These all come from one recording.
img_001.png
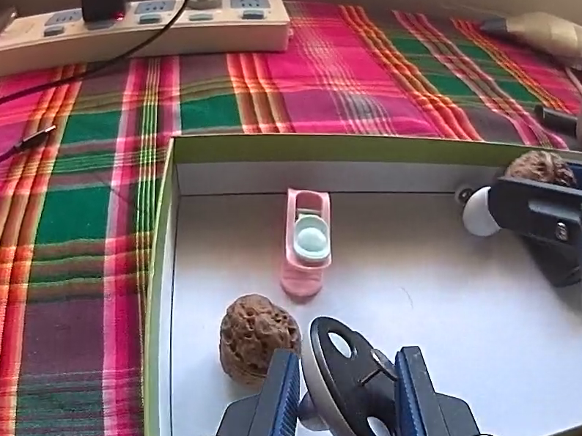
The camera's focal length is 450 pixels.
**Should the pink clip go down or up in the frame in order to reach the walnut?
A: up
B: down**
B

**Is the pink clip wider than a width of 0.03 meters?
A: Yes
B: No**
B

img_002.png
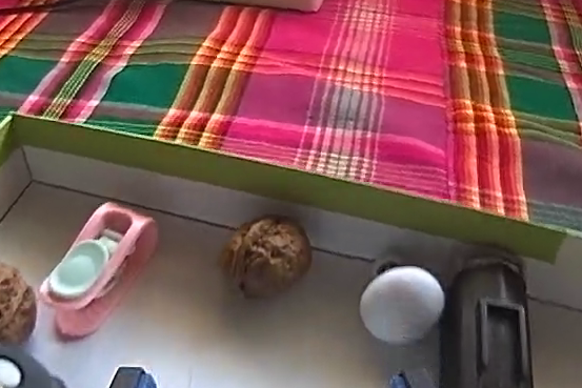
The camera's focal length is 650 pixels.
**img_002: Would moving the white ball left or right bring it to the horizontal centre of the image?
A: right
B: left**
B

